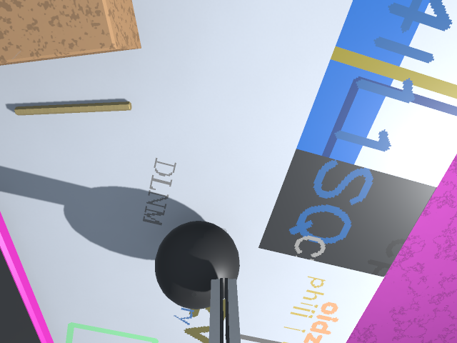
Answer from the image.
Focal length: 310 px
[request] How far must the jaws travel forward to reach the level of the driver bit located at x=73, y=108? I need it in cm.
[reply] 3.9 cm.
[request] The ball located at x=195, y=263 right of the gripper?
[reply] No.
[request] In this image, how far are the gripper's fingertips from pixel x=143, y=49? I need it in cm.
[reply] 10.4 cm.
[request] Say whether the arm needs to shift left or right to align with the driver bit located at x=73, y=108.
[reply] Left.
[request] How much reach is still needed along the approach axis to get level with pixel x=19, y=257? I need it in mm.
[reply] 42 mm.
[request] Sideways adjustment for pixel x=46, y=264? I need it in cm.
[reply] 9.8 cm left.
